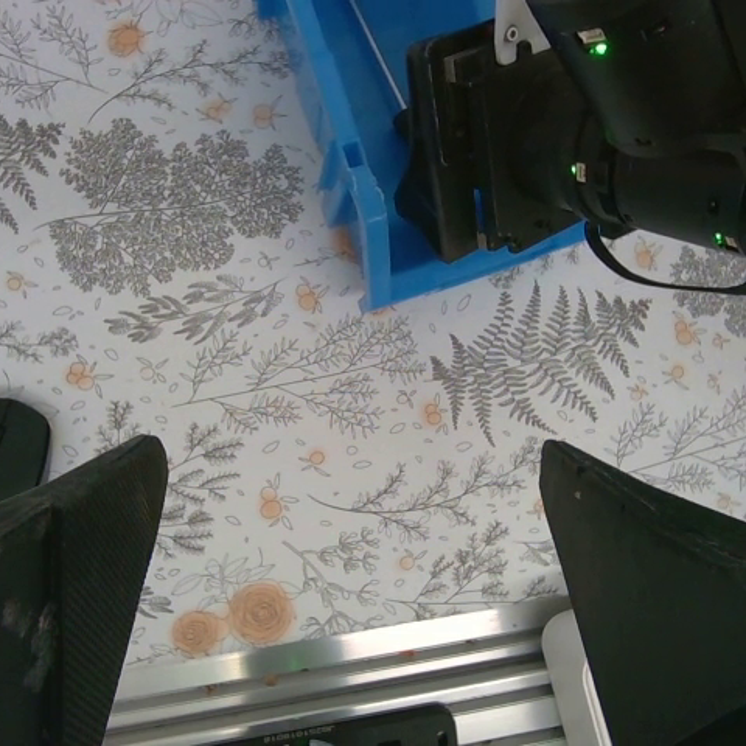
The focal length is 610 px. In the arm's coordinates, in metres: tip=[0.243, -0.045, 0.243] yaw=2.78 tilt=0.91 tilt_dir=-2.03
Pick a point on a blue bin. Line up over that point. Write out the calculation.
Blue bin: at (331, 108)
Spot straight below the gripper: (307, 418)
Gap right in the picture ≈ 0.005 m
Gap up in the picture ≈ 0.144 m
Picture right, in the arm's axes = (cos(yaw), sin(yaw)) = (cos(2.78), sin(2.78)) = (-0.935, 0.354)
Picture up, in the arm's axes = (-sin(yaw), cos(yaw)) = (-0.354, -0.935)
Move = gap right × picture right + gap up × picture up = 0.005 × (-0.935, 0.354) + 0.144 × (-0.354, -0.935) = (-0.056, -0.133) m
Target = tip + move = (0.243, -0.045) + (-0.056, -0.133) = (0.187, -0.178) m
Distance to move = √((-0.056)² + (-0.133)²) = 0.144 m
Lined up to begin with (within 0.02 m)? 0.144 ≥ 0.02, so no
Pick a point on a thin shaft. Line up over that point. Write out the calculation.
Thin shaft: at (376, 58)
Spot straight below the gripper: (307, 418)
Gap right in the picture ≈ 0.043 m
Gap up in the picture ≈ 0.228 m
Picture right, in the arm's axes = (cos(yaw), sin(yaw)) = (cos(2.78), sin(2.78)) = (-0.935, 0.354)
Picture up, in the arm's axes = (-sin(yaw), cos(yaw)) = (-0.354, -0.935)
Move = gap right × picture right + gap up × picture up = 0.043 × (-0.935, 0.354) + 0.228 × (-0.354, -0.935) = (-0.121, -0.198) m
Target = tip + move = (0.243, -0.045) + (-0.121, -0.198) = (0.122, -0.243) m
Distance to move = √((-0.121)² + (-0.198)²) = 0.232 m
Lined up to begin with (within 0.02 m)? 0.232 ≥ 0.02, so no
